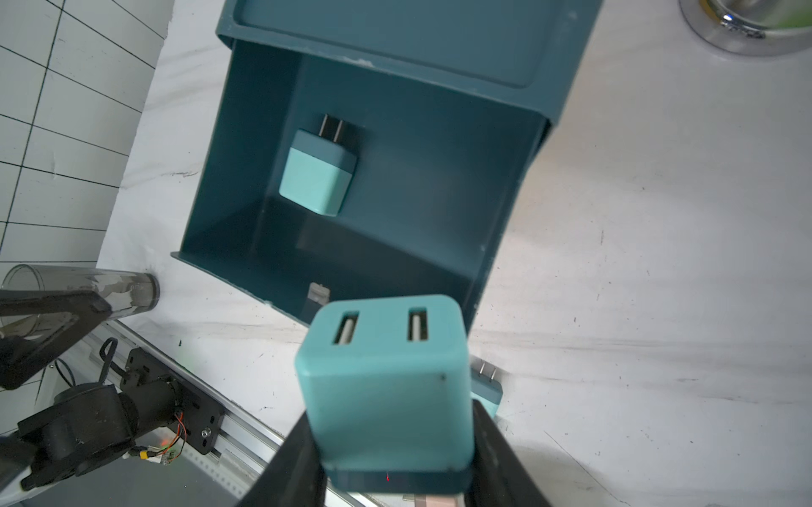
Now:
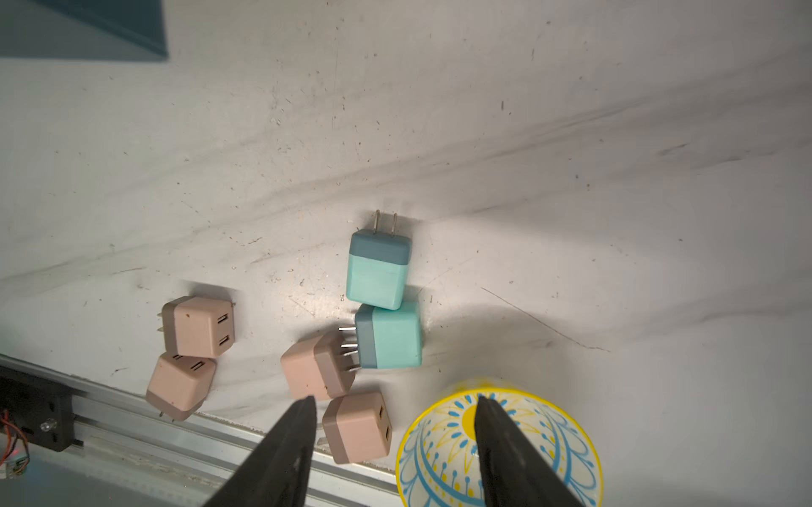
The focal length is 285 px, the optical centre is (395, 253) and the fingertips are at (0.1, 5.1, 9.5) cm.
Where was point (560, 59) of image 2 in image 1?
[615, 304]
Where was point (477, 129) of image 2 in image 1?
[556, 328]
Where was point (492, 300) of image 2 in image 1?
[551, 443]
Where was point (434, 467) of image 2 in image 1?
out of view
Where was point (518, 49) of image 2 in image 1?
[589, 291]
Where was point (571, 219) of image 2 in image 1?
[613, 404]
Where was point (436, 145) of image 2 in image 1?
[527, 329]
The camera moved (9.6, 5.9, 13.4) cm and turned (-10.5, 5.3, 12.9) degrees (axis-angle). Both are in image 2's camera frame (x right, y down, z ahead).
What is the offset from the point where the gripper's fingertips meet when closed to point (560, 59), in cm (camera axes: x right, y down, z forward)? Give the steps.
In image 1: (615, 304)
Lens distortion: small, but non-square pixels can throw off triangulation
Depth by eye ≈ 18.1 cm
Right of the camera ≈ 10.5 cm
Down from the camera ≈ -11.5 cm
Offset = (right, down, depth) - fingertips = (10.5, -11.5, 18.1) - (0.1, 5.1, 9.5) = (10.4, -16.6, 8.6) cm
Would the fingertips close on that exact spot? no
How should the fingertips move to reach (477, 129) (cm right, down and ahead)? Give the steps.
In image 1: (556, 328)
Lens distortion: small, but non-square pixels can throw off triangulation
Depth by eye ≈ 19.4 cm
Right of the camera ≈ 5.6 cm
Down from the camera ≈ -7.9 cm
Offset = (right, down, depth) - fingertips = (5.6, -7.9, 19.4) - (0.1, 5.1, 9.5) = (5.5, -13.0, 9.9) cm
Would the fingertips close on that exact spot? no
